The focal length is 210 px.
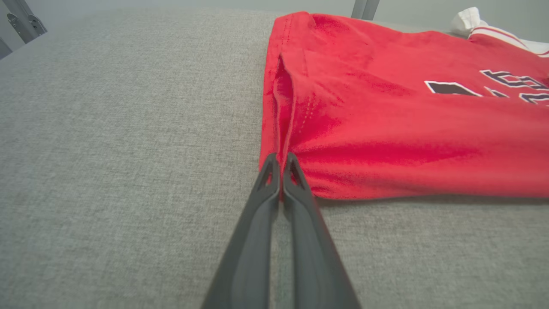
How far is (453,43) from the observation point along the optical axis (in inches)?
9.24

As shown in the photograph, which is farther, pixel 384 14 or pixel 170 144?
pixel 384 14

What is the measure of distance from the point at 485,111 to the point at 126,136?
0.804 ft

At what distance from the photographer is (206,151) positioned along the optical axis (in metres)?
0.131

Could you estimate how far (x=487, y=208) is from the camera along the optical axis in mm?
115

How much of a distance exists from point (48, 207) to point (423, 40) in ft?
1.166

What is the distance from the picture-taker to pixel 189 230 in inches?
4.09

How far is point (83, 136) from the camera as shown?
0.440ft

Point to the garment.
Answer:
[385, 128]

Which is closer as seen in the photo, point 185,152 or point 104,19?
point 185,152

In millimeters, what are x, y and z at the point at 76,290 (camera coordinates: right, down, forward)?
(-89, 65, 87)

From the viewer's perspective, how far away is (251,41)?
22.1cm

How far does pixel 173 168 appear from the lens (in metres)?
0.123

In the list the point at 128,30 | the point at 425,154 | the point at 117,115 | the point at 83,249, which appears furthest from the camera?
the point at 128,30

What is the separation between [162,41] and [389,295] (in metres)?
0.278

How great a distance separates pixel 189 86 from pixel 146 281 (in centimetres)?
13.5

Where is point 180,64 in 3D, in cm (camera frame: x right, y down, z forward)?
(-8.6, -7.5, 18.9)

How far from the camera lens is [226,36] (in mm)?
228
